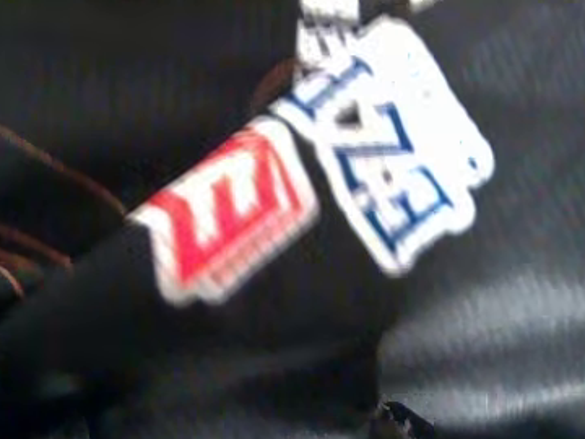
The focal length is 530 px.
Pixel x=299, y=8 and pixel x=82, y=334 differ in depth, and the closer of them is pixel x=82, y=334.
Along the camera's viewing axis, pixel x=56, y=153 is 8.9 cm out.
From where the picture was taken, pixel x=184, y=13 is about 10.0 cm away.
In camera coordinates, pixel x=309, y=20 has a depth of 10.7 cm.
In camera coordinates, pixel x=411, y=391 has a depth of 10.8 cm.
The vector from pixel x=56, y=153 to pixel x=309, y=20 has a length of 5.5 cm.
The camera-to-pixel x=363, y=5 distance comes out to 11.1 cm.
